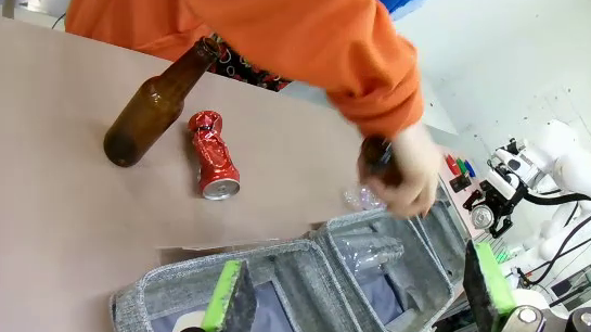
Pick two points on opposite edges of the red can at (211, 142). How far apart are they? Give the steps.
Physical size ≈ 12.7 cm
Edges: (206, 110), (222, 199)
Size in pixels = √((222 - 206)² + (199 - 110)²) = 90 px
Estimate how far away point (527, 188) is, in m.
0.851
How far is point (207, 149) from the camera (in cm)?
51.2
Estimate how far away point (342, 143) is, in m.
0.955
